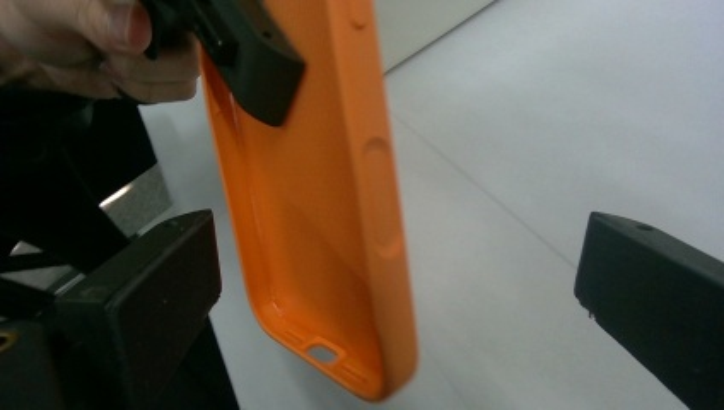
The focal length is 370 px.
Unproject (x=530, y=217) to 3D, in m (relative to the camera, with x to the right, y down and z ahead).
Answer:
(0.103, 0.008, 0.225)

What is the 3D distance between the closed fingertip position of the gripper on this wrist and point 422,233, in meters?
0.13

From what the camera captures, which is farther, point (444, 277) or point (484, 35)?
point (484, 35)

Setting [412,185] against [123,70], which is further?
[412,185]

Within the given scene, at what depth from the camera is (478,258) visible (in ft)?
0.73

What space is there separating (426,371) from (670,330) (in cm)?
15.0

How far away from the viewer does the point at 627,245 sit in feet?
0.24

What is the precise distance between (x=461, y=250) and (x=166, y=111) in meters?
0.36

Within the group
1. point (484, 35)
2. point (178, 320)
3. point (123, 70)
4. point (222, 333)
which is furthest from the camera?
point (484, 35)

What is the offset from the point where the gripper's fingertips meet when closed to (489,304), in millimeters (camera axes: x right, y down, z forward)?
(63, 50, 95)

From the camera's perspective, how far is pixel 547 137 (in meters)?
0.25

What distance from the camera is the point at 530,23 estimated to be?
0.31 m

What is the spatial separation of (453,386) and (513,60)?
24.6cm

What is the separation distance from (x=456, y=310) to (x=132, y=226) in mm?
1429

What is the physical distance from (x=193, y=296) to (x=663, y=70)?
31.4 cm

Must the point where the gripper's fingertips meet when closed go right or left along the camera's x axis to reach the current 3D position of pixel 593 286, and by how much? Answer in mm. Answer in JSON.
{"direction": "right", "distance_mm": 44}

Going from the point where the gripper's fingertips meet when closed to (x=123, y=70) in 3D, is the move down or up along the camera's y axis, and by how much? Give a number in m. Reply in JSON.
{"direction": "up", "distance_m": 0.069}

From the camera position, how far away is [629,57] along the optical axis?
26.4cm

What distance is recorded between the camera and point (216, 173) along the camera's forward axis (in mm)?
340

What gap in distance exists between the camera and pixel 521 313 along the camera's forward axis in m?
0.20

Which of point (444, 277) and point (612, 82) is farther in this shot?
point (612, 82)

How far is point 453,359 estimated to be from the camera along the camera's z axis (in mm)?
198

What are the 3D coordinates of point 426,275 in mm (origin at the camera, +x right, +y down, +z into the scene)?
(40, 44, 227)

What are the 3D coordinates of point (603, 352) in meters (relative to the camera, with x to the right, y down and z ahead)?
(0.118, 0.072, 0.179)

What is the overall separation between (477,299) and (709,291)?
0.510 feet

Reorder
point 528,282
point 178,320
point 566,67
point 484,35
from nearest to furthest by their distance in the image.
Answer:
point 178,320 < point 528,282 < point 566,67 < point 484,35

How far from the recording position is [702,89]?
233mm
